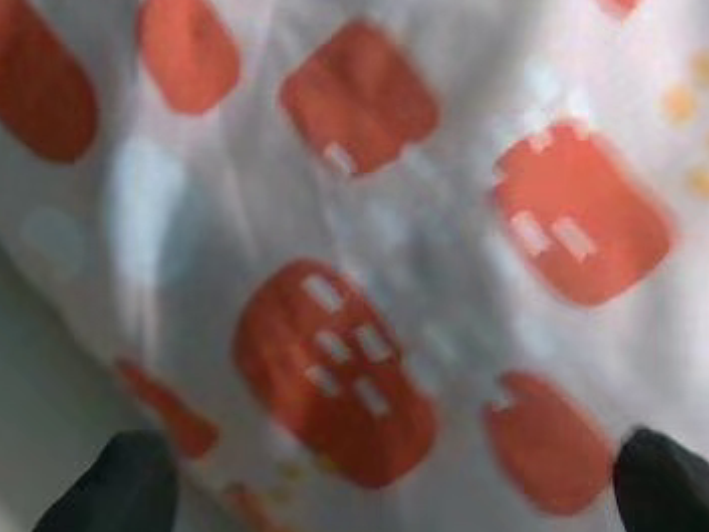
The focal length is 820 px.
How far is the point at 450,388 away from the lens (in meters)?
0.154

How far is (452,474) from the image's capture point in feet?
0.514

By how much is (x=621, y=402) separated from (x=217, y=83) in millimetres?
96

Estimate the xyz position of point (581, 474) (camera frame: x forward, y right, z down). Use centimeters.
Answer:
(15.1, 4.2, 3.9)

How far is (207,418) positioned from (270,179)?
0.181 ft

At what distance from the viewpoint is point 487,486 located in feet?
0.509

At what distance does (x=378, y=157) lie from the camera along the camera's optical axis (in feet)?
0.510

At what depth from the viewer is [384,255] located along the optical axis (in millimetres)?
154

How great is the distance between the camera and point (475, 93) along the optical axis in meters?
0.155

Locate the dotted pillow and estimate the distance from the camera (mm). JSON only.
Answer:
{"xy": [450, 193], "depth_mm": 152}

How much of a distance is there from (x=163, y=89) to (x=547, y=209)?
7.5 centimetres

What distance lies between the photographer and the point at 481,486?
0.510 feet

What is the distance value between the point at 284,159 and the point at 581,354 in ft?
0.218

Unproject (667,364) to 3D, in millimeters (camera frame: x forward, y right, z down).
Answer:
(152, 58, 18)

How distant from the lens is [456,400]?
0.505 ft
